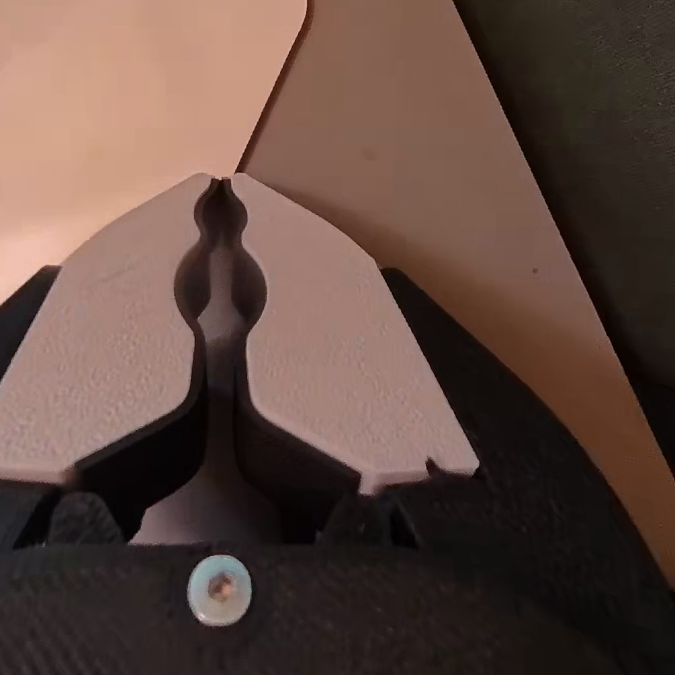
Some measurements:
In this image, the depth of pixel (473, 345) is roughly 8.9 cm.
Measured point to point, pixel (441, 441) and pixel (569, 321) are 8.1 cm apart.
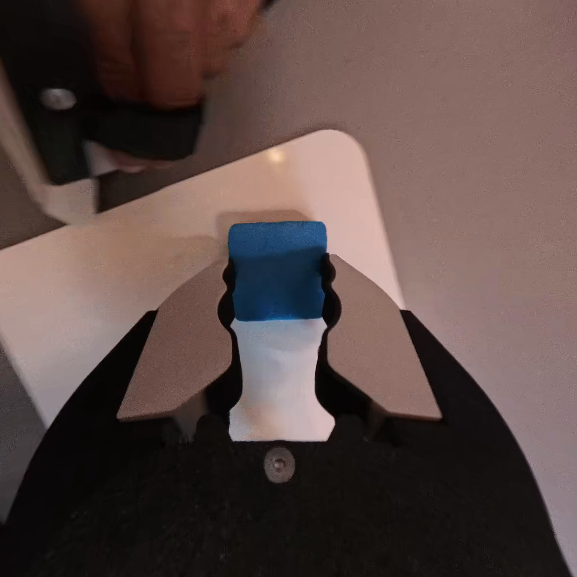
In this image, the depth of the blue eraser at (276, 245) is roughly 13.1 cm.
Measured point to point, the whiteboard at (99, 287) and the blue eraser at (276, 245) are 11.0 cm apart.
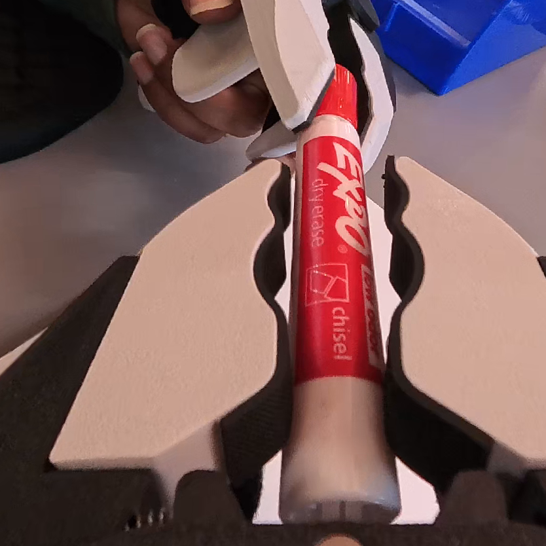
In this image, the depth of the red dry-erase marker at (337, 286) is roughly 10.2 cm.
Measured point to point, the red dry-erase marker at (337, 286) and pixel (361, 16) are 15.3 cm apart.
